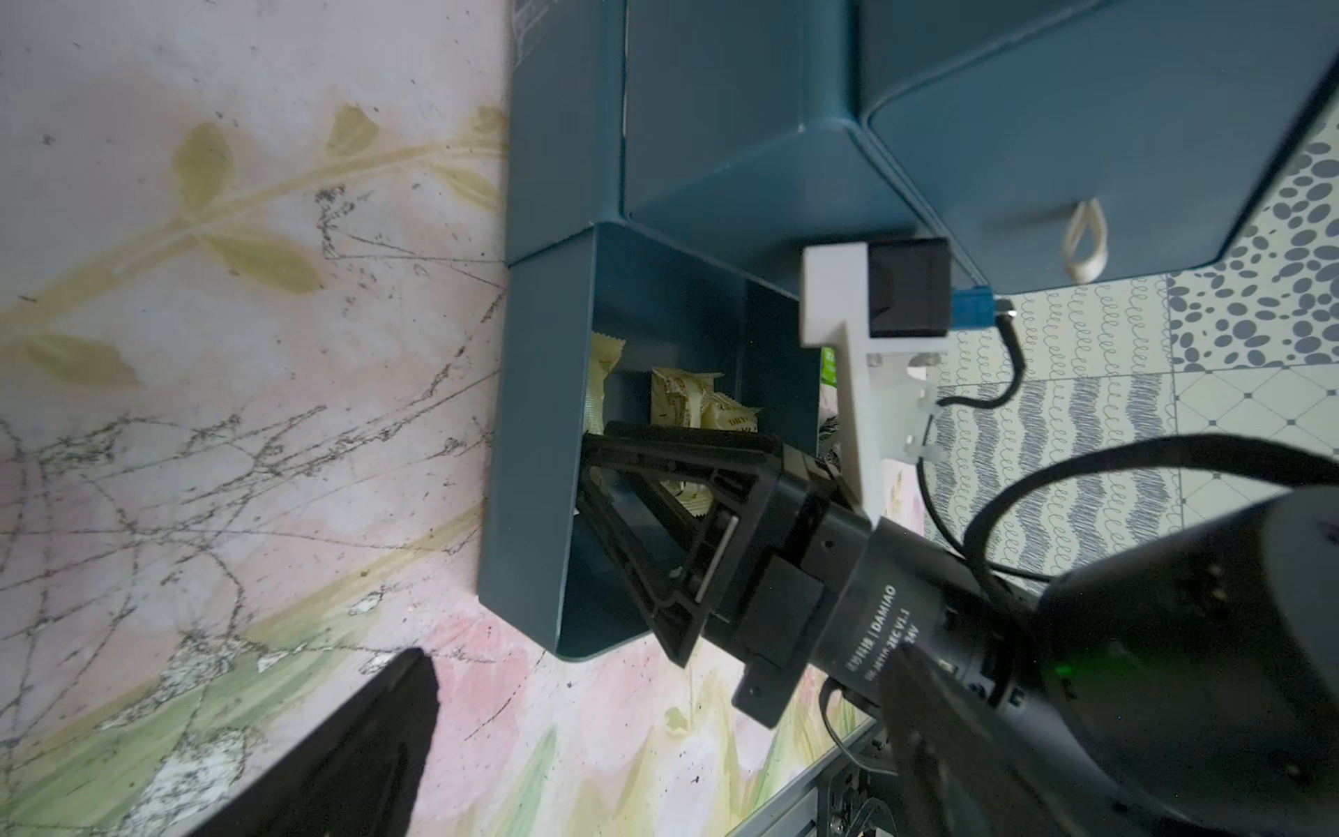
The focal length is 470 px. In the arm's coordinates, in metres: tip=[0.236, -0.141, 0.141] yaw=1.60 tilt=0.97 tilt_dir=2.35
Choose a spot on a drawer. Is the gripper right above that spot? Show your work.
Drawer: pixel (528, 465)
Spot straight below the gripper: (423, 579)
Error right in the image ~ 0.021 m
Error up in the image ~ 0.040 m
Image right, in the arm's axes = (cos(yaw), sin(yaw)) = (cos(1.60), sin(1.60)) = (-0.029, 1.000)
Image up, in the arm's axes = (-sin(yaw), cos(yaw)) = (-1.000, -0.029)
Move = error right * image right + error up * image up = 0.021 * (-0.029, 1.000) + 0.040 * (-1.000, -0.029) = (-0.041, 0.020) m
Target = tip + move = (0.236, -0.141) + (-0.041, 0.020) = (0.195, -0.121) m
Distance to move = sqrt((-0.041)**2 + 0.020**2) = 0.046 m
Lined up (within 0.02 m)? 0.046 >= 0.02, so no
